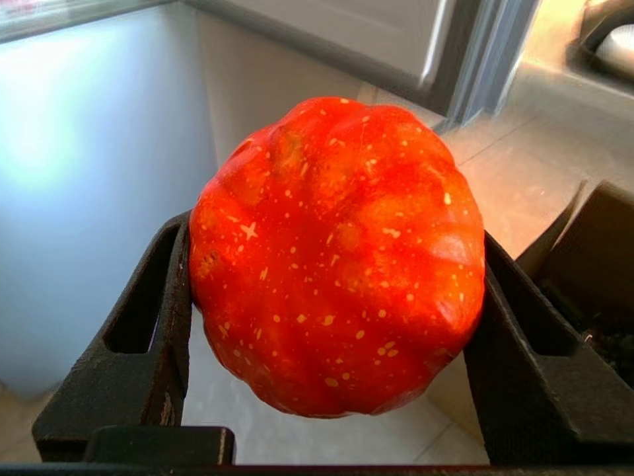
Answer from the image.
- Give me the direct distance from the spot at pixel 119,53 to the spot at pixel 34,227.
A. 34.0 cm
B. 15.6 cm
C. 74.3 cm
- A
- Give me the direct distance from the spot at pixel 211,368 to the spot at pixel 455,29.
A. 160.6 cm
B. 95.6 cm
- B
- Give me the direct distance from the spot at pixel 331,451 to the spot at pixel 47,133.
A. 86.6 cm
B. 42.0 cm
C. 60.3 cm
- A
